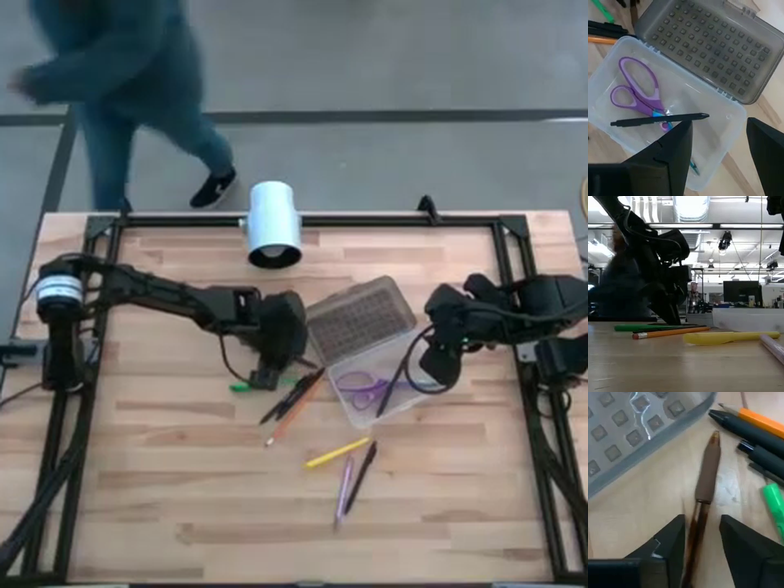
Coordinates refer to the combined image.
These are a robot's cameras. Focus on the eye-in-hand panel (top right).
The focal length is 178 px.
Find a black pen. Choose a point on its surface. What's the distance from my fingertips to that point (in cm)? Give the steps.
Where the fingertips would meet: at (724, 128), depth ≈ 10.9 cm
Black pen: at (659, 120), depth ≈ 27.1 cm
Ahead = object depth − fingertip depth = 27.1 − 10.9 = 16.2 cm
Right of the fingertips ≈ -8.3 cm
Down from the fingertips ≈ 1.5 cm
Distance = √(ahead² + right² + down²) = √(16.2² + (-8.3)² + 1.5²) = 18.3 cm
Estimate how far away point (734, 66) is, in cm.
29.4
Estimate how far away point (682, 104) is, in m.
0.28
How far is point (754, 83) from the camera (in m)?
0.29
